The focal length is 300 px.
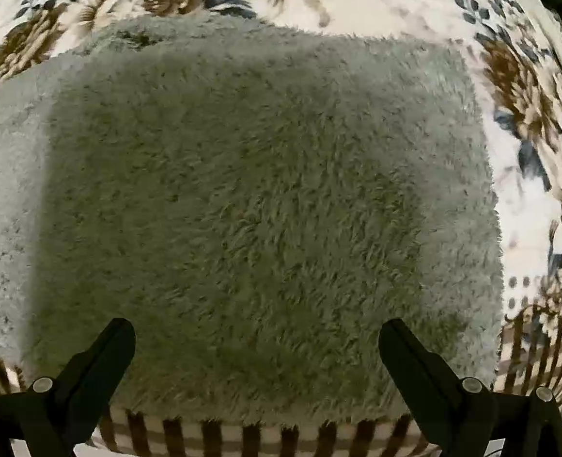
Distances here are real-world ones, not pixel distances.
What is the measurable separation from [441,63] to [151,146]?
0.193 meters

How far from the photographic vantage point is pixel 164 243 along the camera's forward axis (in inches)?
5.42

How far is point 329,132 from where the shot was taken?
14.8 cm

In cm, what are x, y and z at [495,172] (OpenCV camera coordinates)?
(21.1, -5.5, 23.3)

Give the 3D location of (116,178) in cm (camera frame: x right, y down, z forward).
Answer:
(-8.7, -2.7, 14.0)

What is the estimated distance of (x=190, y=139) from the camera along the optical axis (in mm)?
144

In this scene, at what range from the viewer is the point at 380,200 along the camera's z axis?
0.146 meters

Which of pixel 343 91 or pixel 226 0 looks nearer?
pixel 343 91

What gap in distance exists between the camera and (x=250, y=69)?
15.2cm

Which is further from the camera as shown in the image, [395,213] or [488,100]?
[488,100]

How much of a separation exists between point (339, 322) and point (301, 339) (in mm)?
21

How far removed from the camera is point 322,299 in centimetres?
14.0

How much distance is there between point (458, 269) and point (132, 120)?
199 millimetres

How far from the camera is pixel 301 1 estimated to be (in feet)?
0.799

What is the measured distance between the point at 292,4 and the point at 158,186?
24.6 cm

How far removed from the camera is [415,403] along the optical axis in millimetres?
77

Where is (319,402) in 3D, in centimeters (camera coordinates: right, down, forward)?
(2.2, 9.0, 13.5)

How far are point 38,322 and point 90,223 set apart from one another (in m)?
0.071

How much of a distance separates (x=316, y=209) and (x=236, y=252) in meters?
0.044

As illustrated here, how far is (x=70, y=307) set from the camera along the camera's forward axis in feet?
0.424

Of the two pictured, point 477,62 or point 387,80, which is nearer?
point 387,80
